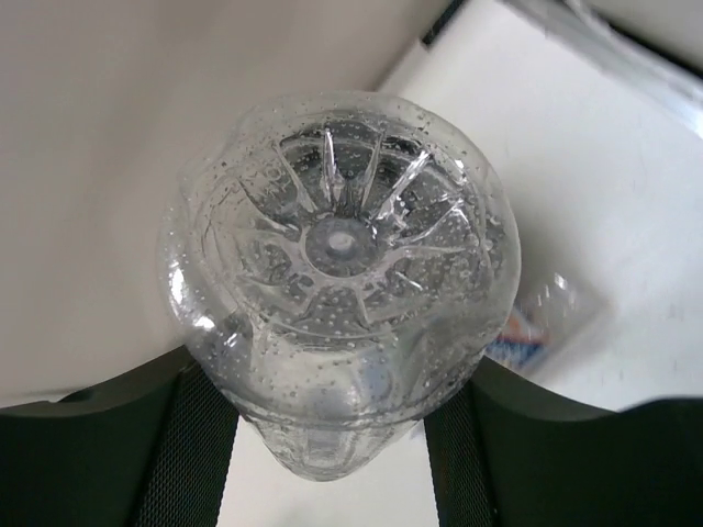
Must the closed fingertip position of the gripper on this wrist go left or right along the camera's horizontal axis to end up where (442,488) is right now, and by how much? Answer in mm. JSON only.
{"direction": "right", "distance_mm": 29}

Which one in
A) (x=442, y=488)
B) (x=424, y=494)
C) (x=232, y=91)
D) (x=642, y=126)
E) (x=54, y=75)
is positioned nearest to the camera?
(x=442, y=488)

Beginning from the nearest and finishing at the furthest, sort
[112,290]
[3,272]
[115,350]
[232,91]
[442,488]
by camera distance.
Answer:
[442,488] < [232,91] < [3,272] < [112,290] < [115,350]

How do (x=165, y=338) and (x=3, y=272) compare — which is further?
(x=165, y=338)

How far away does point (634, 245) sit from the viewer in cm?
47.8

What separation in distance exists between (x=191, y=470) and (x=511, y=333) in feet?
1.60

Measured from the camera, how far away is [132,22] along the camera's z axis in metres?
0.53

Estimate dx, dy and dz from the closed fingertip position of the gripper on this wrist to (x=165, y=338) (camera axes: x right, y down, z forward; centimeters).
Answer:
(-46.0, 15.5, 92.0)

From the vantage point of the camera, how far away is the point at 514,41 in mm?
604

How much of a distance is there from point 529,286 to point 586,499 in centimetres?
54.3

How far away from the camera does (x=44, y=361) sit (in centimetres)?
92.8

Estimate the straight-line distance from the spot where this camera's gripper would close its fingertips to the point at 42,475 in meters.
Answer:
0.10

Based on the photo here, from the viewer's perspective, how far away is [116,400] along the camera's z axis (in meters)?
0.07

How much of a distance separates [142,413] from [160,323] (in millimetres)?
1038

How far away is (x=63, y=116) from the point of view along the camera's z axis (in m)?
0.57

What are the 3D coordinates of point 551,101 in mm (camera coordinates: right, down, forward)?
(263, -221, 560)

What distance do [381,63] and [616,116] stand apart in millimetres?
401

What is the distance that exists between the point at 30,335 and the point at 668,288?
1.06 m

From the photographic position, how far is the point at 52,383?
3.268ft

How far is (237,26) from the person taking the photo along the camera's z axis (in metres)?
0.59

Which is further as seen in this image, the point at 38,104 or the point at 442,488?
the point at 38,104

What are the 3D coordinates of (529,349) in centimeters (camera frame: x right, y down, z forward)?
(21.4, 9.6, 51.6)

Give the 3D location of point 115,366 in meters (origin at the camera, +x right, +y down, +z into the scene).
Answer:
(-0.587, 0.239, 1.060)

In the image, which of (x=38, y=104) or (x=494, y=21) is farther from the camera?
(x=494, y=21)

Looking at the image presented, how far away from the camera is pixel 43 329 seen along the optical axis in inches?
33.61

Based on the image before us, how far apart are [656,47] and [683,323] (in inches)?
12.60

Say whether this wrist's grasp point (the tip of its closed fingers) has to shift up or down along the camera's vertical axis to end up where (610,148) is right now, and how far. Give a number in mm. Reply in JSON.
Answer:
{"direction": "up", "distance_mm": 161}
